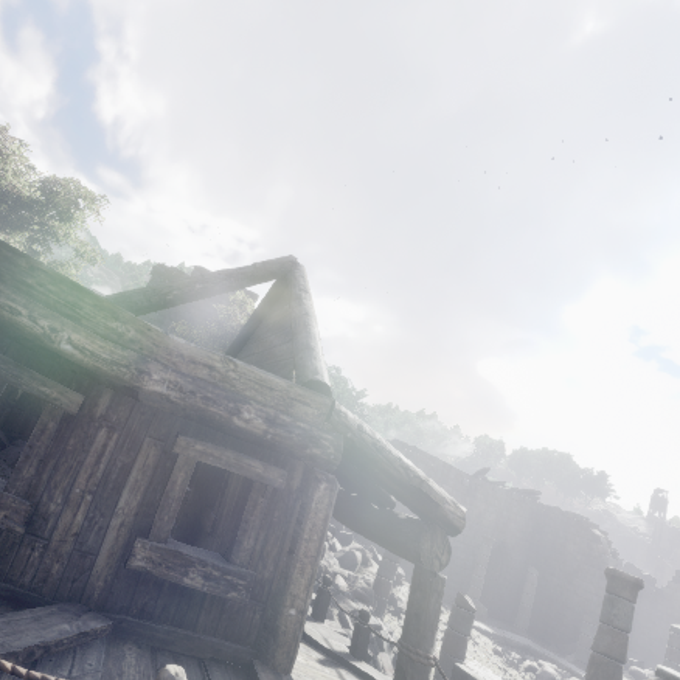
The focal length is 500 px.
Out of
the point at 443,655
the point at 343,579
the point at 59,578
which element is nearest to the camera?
the point at 59,578

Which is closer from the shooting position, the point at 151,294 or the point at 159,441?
the point at 159,441

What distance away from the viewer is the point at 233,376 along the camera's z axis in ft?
19.0

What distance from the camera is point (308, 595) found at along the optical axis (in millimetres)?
5724

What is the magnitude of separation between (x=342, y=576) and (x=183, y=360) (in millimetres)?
11318

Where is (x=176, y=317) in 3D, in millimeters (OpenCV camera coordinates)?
(-9512, -1271, 27791)

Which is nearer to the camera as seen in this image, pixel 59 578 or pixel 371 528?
pixel 59 578

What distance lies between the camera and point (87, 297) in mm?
5218

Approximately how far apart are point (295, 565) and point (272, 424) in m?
1.60

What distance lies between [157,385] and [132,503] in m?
1.26

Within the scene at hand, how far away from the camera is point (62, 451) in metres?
4.97

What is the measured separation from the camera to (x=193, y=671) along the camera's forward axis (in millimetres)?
4901

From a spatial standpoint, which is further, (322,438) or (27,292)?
(322,438)

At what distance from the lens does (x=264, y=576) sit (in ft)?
18.5

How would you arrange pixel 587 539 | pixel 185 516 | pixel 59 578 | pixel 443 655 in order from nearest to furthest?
pixel 59 578, pixel 185 516, pixel 443 655, pixel 587 539

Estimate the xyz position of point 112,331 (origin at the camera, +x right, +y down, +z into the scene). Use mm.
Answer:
(-2527, -89, 5283)

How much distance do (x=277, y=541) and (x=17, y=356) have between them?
3.48 meters

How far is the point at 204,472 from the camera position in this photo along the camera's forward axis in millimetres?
9337

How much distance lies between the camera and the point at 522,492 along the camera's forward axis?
32.0 metres

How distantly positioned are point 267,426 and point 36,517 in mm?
2515

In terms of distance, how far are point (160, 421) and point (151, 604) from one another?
6.11 feet

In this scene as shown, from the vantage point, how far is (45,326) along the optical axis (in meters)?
4.94

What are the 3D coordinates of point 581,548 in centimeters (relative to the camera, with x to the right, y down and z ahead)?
(1300, 1140, 2874)
